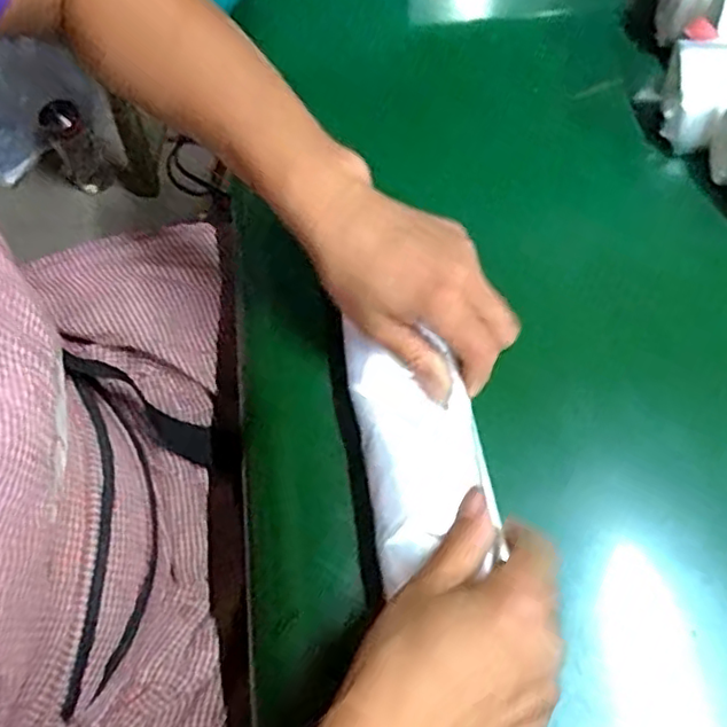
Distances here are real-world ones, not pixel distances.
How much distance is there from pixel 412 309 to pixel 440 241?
4.1cm

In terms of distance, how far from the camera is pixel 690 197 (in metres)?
0.473

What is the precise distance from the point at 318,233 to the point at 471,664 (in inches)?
8.22

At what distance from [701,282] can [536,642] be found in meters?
0.330

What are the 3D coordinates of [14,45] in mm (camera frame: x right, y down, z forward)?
(-636, -580, 1262)

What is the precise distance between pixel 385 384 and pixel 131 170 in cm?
101.9

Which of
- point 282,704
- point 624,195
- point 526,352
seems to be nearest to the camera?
point 282,704

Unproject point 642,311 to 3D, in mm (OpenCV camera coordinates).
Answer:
(218, -41, 541)

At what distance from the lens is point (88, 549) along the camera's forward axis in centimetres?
37.5

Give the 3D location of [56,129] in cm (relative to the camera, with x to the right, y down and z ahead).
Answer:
(-51.6, -39.4, 116.5)

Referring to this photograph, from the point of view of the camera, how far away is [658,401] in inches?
21.17

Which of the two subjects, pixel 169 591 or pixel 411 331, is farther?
pixel 169 591

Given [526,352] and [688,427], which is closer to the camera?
[688,427]

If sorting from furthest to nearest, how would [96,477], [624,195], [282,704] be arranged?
[624,195] → [96,477] → [282,704]

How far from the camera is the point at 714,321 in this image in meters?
0.496

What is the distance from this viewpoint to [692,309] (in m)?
0.508

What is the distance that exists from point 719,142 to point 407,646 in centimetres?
37.4

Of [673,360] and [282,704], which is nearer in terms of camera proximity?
[282,704]

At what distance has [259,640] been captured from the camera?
14.48 inches

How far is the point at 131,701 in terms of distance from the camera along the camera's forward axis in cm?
40.9

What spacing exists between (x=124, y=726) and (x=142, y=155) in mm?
1017

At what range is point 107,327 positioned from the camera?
0.498 metres

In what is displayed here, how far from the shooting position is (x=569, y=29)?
0.556 metres
